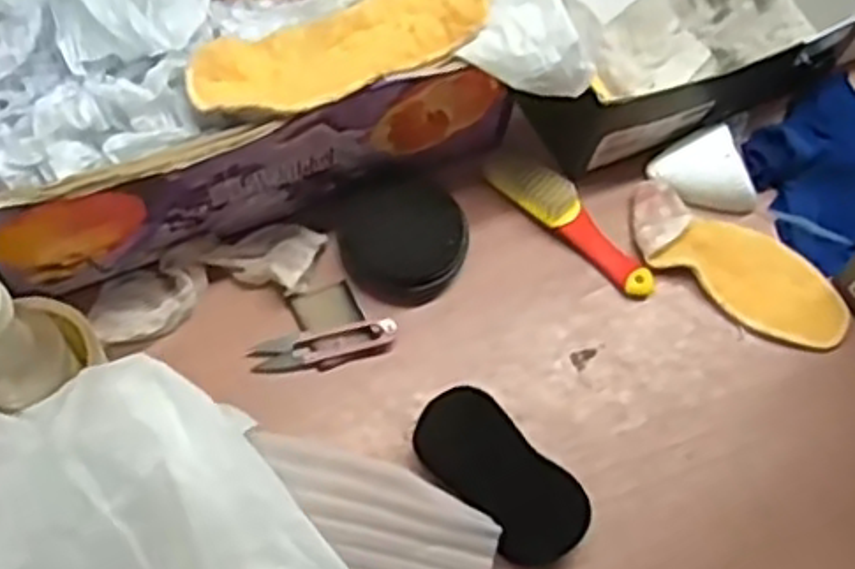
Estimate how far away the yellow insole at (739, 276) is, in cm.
75.9
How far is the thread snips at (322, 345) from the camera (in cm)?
71.9
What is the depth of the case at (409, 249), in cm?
74.9
